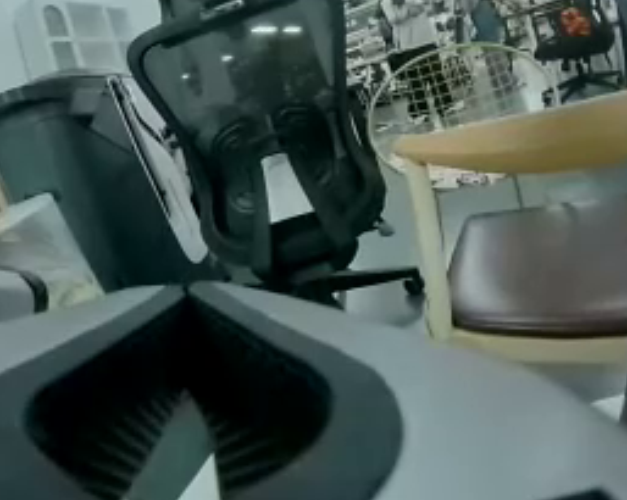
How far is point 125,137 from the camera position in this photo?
3.306 feet

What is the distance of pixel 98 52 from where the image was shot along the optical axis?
1968 mm

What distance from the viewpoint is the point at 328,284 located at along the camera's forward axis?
1.252 meters

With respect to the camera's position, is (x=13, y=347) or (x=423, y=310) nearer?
(x=13, y=347)

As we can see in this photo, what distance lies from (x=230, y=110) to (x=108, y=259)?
55.2 cm

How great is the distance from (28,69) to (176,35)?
76.50 inches

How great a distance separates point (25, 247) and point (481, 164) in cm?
38.3

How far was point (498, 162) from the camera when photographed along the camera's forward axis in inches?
13.90

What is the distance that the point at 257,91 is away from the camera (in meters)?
0.796

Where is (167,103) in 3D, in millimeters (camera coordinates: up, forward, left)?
(330, 764, 334)

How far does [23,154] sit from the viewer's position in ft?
2.599

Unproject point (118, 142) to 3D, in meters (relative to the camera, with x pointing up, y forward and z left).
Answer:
(0.299, 0.979, 0.584)

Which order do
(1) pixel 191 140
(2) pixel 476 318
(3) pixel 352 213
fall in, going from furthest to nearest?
(3) pixel 352 213, (1) pixel 191 140, (2) pixel 476 318

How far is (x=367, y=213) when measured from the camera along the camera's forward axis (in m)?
0.965

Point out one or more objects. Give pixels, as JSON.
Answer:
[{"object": "wooden chair", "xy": [559, 259]}]

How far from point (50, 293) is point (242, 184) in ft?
2.632

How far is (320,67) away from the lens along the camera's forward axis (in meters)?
0.791
